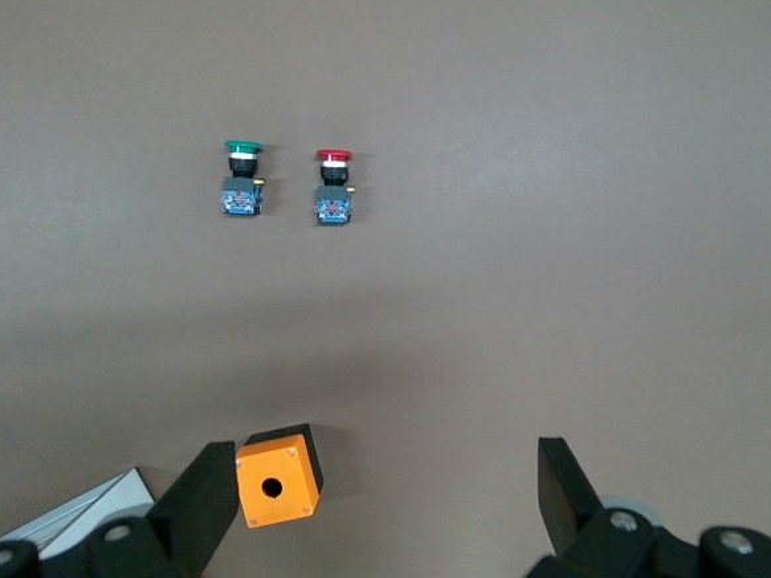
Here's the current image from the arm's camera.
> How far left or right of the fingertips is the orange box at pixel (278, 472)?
Left by 136 mm
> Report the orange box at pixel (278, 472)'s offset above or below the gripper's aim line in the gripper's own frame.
Down by 203 mm
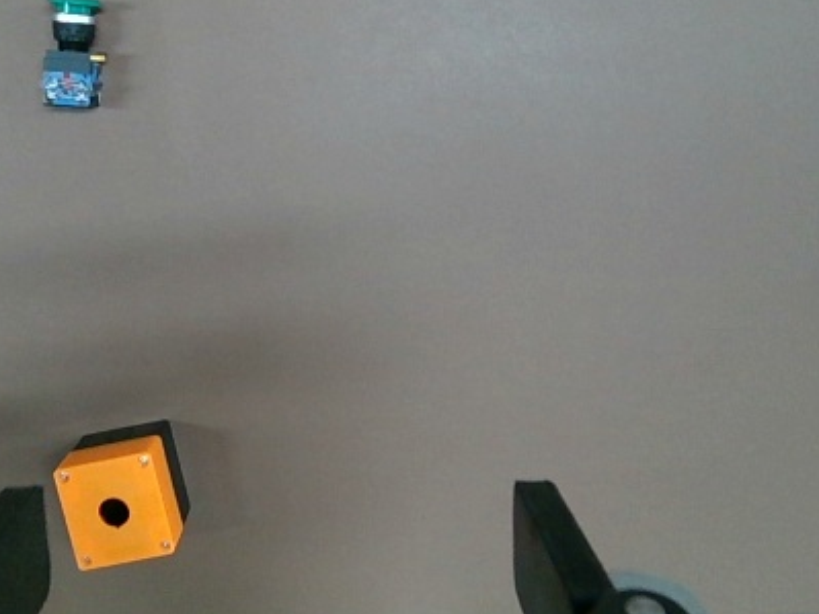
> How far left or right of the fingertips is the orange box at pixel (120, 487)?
Left by 137 mm
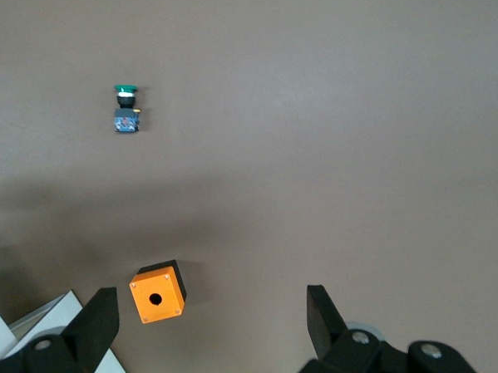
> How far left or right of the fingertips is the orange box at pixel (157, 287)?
Left by 116 mm
